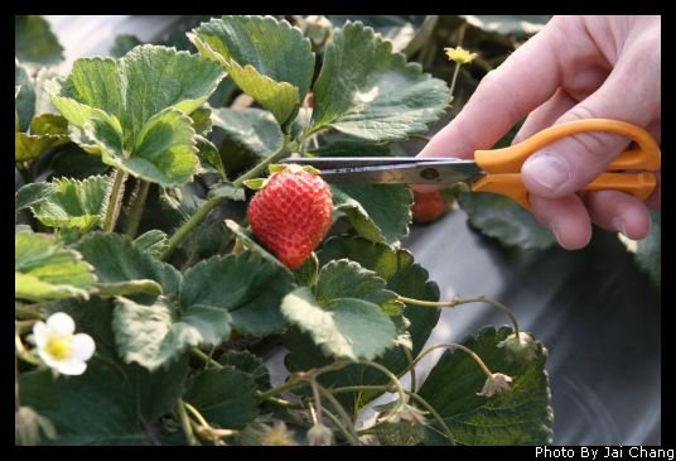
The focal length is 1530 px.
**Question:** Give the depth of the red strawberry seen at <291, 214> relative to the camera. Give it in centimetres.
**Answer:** 56.8 cm.

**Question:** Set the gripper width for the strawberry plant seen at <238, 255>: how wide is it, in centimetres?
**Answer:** 23.6 cm.

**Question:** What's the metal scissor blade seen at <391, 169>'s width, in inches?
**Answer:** 0.4 in.

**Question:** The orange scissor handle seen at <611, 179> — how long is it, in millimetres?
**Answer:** 74 mm.

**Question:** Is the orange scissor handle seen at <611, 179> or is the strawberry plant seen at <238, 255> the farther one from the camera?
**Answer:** The orange scissor handle.

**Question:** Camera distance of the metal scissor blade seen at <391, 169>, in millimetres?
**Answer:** 635 mm.

